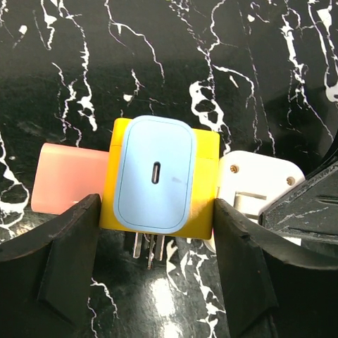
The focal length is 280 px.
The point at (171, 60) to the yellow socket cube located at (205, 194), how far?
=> 128 mm
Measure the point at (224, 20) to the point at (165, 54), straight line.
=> 66 mm
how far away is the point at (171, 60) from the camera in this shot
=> 221 mm
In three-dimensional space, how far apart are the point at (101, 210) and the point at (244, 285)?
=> 77 mm
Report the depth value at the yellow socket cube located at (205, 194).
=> 143 mm
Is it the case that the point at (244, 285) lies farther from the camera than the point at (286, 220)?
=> nope
